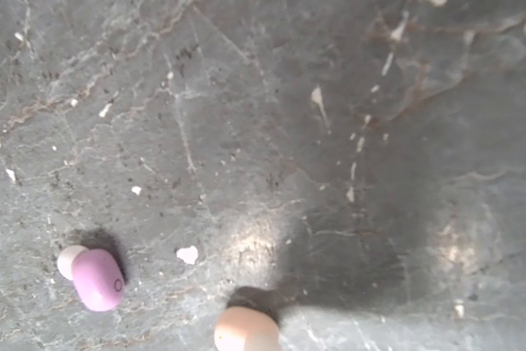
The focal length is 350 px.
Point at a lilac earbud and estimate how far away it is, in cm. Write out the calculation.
Pixel: (85, 266)
Edge pixels: (72, 246), (117, 305)
Span in pixels = √((117 − 72)² + (305 − 246)²) = 74 px
Physical span ≈ 2.7 cm
Distance from the camera = focal length × physical span / span in pixels = 350 × 2.7 / 74 = 12.8 cm
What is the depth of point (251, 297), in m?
0.120
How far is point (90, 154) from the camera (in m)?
0.120
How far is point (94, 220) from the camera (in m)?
0.130
